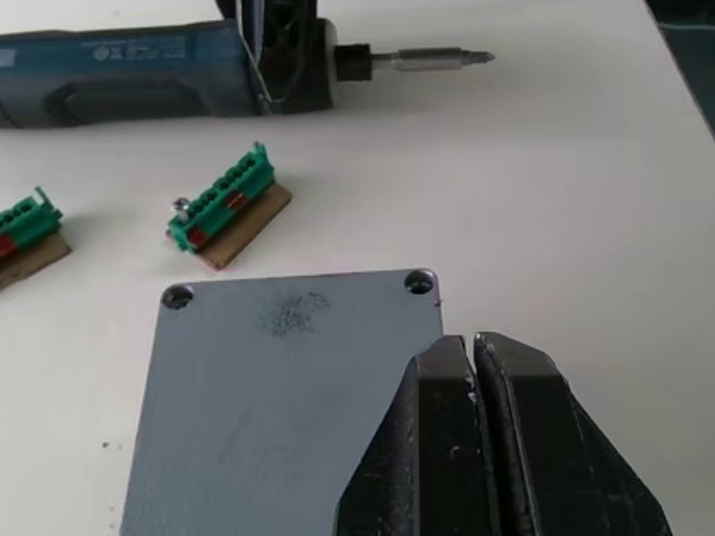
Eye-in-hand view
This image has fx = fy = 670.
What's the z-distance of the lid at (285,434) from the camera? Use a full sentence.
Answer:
The camera sees the lid at (285,434) at a depth of 148 millimeters.
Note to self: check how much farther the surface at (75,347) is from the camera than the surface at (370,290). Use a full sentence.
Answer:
The depth of the surface at (75,347) exceeds that of the surface at (370,290) by 68 millimeters.
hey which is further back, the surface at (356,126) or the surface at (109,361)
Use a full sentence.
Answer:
Given the surface at (356,126) and the surface at (109,361), the farther one from the lens is the surface at (356,126).
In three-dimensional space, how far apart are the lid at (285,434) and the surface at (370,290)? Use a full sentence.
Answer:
The segment joining the lid at (285,434) and the surface at (370,290) has a length of 43 millimeters.
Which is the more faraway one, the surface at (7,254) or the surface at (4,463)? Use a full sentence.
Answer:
Comparing how far the surface at (7,254) and the surface at (4,463) are from the camera, the farther is the surface at (7,254).
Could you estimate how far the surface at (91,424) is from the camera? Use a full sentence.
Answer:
The camera sees the surface at (91,424) at a depth of 220 millimeters.
